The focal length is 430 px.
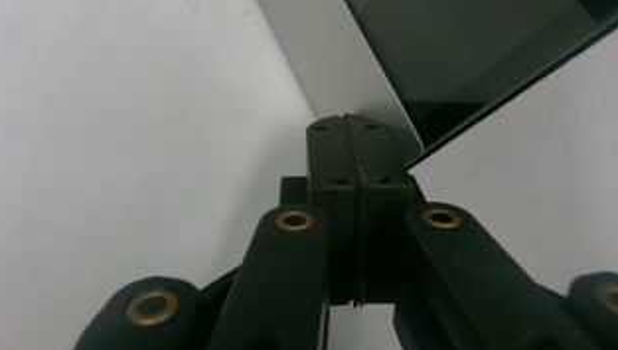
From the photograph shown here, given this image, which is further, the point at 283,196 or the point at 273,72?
the point at 273,72

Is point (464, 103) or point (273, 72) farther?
point (273, 72)

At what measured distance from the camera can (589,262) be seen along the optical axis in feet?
0.392

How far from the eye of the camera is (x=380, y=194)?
76mm

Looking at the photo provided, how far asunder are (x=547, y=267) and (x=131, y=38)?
129mm

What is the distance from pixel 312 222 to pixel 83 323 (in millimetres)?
59

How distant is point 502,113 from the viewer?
0.423ft

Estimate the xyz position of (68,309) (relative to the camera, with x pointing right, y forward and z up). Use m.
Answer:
(-0.052, 0.093, -0.029)

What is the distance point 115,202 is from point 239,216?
0.096ft

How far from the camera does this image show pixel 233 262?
102mm

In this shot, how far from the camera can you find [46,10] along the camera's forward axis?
0.112m

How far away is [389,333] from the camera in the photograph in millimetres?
103

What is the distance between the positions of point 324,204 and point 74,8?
8.9cm

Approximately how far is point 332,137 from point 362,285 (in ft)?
0.108

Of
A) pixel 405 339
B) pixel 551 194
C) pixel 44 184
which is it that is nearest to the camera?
pixel 405 339

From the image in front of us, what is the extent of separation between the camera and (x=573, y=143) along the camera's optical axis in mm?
131

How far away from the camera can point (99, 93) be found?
0.108 metres

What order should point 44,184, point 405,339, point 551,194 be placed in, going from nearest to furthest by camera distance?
point 405,339 < point 44,184 < point 551,194

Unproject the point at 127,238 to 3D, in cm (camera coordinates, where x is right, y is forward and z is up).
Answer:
(-4.2, 10.0, -1.5)

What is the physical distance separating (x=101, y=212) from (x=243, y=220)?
0.033 m

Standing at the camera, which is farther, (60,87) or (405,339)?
(60,87)

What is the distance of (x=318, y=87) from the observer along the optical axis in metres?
0.114

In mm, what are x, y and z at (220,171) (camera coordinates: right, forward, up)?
(-22, 108, 1)
